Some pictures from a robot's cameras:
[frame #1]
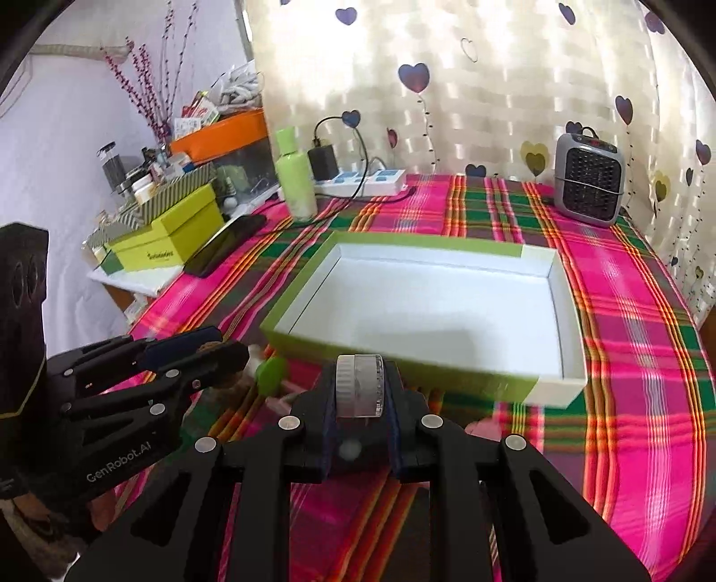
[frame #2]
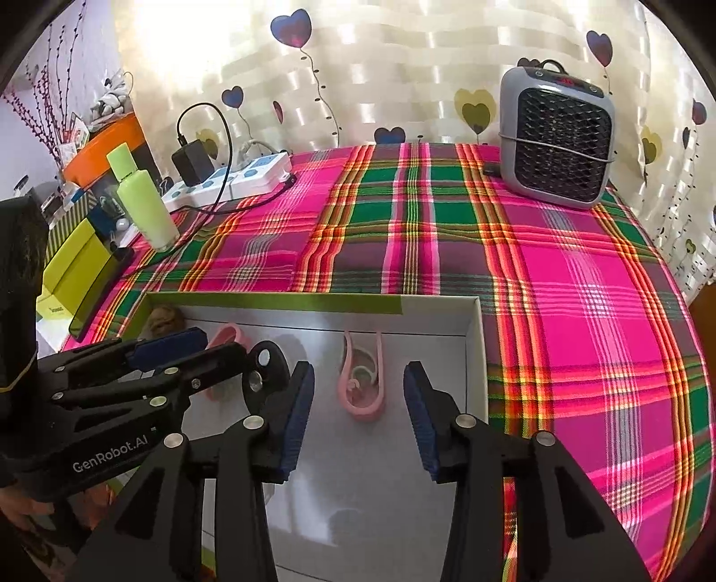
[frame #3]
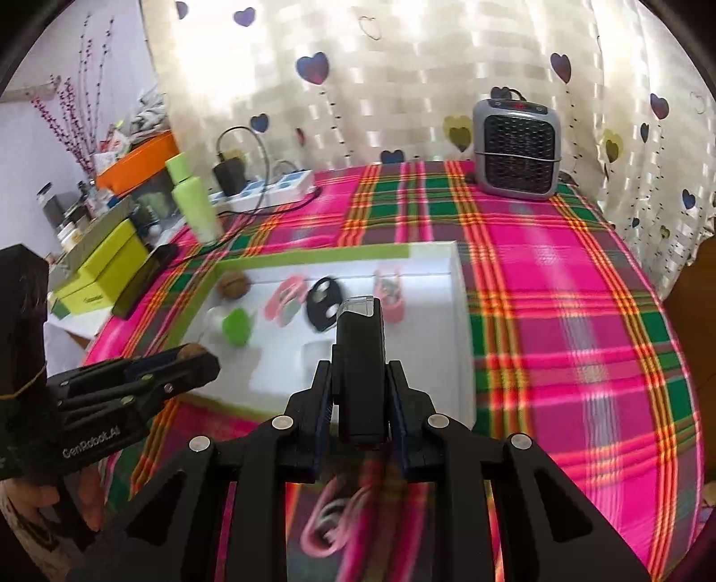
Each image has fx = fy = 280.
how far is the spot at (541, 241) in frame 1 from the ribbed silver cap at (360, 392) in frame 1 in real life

0.315 m

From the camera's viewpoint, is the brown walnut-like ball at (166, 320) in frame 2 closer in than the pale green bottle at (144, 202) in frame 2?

Yep

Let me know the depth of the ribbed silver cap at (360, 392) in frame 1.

0.102 m

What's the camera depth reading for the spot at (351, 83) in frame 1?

0.458 m

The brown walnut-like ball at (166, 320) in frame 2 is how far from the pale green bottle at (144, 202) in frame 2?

0.185 m

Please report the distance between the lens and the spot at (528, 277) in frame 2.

0.166 m

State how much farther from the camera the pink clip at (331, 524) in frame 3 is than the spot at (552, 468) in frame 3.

0.070 m

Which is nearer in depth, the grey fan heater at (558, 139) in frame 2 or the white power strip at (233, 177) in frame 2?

The grey fan heater

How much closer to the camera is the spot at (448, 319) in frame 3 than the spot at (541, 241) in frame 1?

0.082 m

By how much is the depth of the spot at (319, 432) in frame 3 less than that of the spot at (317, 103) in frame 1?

0.436 m

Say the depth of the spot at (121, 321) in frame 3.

0.311 m

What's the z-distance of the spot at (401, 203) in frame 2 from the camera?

0.245 m

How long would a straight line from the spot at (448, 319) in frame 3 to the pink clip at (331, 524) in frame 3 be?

0.165 m

